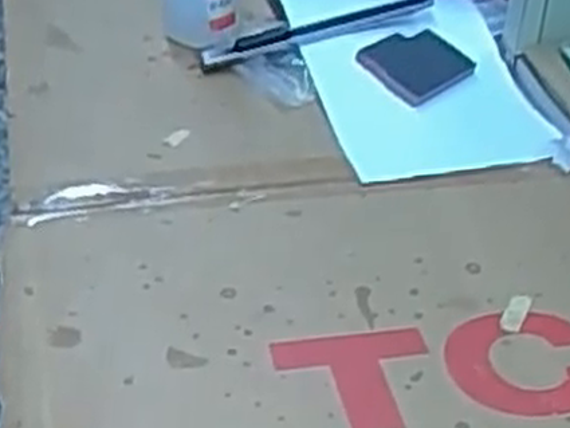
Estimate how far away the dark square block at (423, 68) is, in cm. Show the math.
Edge pixels: (356, 57), (475, 67)
True size: about 5.9 cm
Size in pixels = sqrt((475 - 356)^2 + (67 - 57)^2) = 119 px
Focal length: about 1050 px
Distance = focal length * true size / size in pixels = 1050 * 5.9 / 119 = 52.1 cm
